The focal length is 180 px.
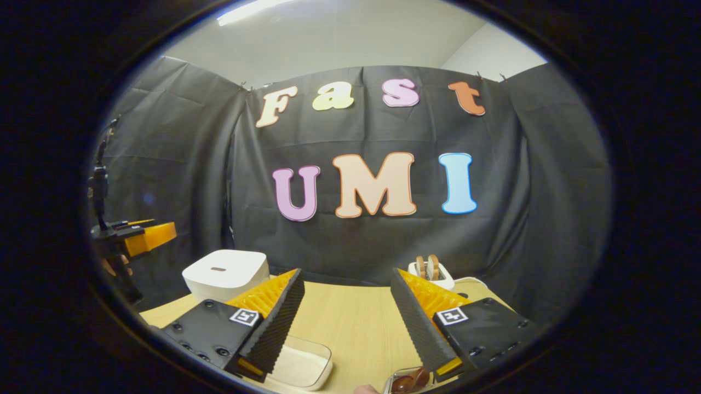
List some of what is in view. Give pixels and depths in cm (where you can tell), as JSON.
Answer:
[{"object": "toaster", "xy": [431, 271], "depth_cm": 47.3}, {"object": "cooker", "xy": [224, 273]}]

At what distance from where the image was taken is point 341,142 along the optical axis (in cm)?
79.6

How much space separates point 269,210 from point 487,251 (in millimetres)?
1148

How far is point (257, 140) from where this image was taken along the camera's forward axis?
34.58 inches

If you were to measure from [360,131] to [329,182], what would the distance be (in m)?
0.32

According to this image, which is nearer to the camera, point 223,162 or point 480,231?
point 480,231

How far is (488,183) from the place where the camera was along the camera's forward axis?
65.0 cm

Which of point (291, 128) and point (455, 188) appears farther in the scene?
point (291, 128)

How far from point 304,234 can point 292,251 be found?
135 millimetres

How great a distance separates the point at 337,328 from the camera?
1.288 feet

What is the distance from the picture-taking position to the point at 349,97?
0.80 m

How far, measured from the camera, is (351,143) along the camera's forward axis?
0.79m

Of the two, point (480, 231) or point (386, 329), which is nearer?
point (386, 329)

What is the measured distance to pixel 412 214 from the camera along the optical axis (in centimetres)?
73.6

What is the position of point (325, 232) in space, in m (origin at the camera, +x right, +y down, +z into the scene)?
(-0.124, 0.167, 0.816)

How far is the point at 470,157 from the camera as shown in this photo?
0.68 metres

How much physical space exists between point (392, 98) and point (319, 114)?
0.41 metres

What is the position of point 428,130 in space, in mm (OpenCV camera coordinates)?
(376, -390, 732)
